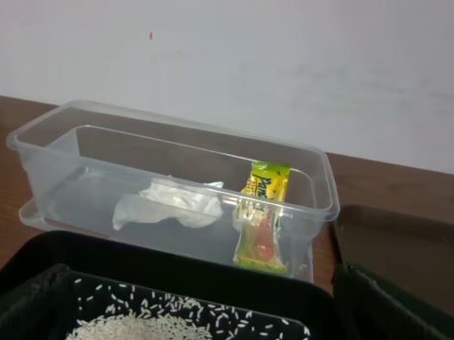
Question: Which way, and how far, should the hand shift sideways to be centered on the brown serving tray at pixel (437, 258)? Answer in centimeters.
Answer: right by 28.5

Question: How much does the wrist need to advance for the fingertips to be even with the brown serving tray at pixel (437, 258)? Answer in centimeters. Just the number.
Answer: 21.6

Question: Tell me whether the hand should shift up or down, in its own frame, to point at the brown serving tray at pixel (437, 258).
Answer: down

